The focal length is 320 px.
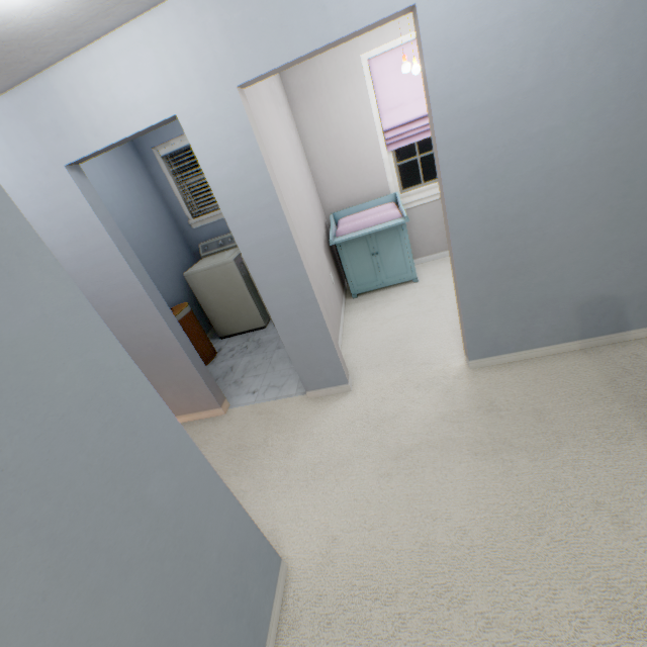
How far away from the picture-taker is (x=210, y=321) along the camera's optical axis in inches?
165

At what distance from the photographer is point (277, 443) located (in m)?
2.38

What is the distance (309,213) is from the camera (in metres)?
3.25

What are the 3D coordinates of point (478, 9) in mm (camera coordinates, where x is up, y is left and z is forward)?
(1374, -679, 1416)

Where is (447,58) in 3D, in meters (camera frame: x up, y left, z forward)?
(1.24, -0.58, 1.51)

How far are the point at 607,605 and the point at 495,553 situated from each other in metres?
0.36

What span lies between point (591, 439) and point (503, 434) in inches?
15.8

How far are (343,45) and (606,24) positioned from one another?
8.48ft

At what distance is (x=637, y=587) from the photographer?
3.89 feet

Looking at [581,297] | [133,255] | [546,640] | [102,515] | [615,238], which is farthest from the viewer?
[133,255]

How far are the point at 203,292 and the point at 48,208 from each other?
1956 mm

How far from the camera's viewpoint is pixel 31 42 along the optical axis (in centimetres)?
143

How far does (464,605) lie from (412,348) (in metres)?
1.78

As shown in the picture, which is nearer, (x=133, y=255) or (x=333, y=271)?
(x=133, y=255)

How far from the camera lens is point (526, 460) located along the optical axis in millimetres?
1698

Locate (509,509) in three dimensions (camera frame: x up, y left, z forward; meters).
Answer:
(-0.88, -0.88, 1.53)

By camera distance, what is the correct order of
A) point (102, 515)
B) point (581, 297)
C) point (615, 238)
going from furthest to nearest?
1. point (581, 297)
2. point (615, 238)
3. point (102, 515)

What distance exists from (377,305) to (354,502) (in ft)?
7.47

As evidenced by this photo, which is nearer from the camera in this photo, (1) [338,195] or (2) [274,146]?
(2) [274,146]

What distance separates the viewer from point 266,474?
2.17 m

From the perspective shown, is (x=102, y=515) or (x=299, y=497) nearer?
(x=102, y=515)

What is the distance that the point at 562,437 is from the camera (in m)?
1.74

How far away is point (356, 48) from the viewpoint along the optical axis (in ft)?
10.6
